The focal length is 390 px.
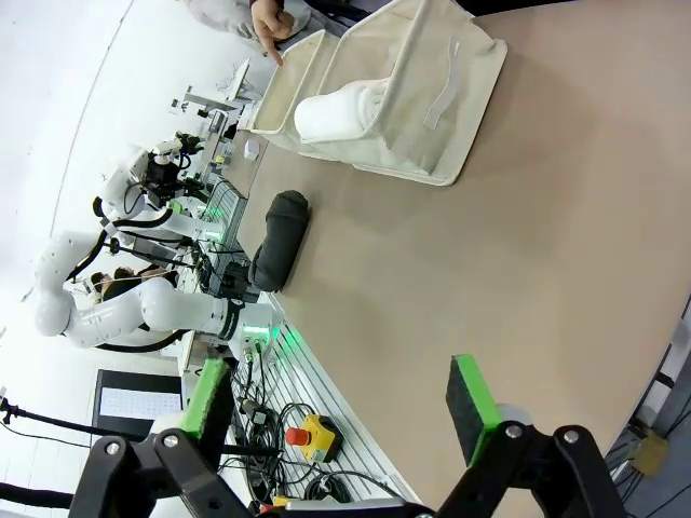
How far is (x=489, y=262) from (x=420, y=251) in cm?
11.3

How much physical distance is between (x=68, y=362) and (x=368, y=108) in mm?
3466

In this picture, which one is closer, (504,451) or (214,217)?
(504,451)

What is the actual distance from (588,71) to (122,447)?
1.516 feet

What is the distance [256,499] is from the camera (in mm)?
917

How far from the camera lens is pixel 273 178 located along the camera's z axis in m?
1.07

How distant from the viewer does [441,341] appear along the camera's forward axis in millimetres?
419

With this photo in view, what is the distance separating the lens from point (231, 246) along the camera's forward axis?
2134mm

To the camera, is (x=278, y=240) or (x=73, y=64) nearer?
(x=278, y=240)

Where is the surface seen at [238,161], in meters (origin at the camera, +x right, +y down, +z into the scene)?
(-0.729, -0.700, 2.506)

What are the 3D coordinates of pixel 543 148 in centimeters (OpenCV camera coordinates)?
(20.3, -12.1, 35.8)

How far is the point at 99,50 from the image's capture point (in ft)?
12.04

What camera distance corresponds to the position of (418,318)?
459 millimetres

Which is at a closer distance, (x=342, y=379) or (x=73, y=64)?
(x=342, y=379)

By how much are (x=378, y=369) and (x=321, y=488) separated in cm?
41.0

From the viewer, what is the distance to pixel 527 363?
1.059 ft

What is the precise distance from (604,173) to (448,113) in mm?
205

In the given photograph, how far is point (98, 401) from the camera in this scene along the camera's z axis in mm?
1123

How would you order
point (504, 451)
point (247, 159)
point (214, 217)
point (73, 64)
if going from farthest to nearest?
point (73, 64) > point (214, 217) > point (247, 159) > point (504, 451)

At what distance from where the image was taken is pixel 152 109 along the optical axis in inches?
167.65

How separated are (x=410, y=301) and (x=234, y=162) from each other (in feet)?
7.90

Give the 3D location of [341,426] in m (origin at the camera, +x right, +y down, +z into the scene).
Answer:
(-0.010, 0.332, 0.763)

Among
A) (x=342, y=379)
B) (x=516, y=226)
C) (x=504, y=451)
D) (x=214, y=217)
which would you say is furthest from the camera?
(x=214, y=217)
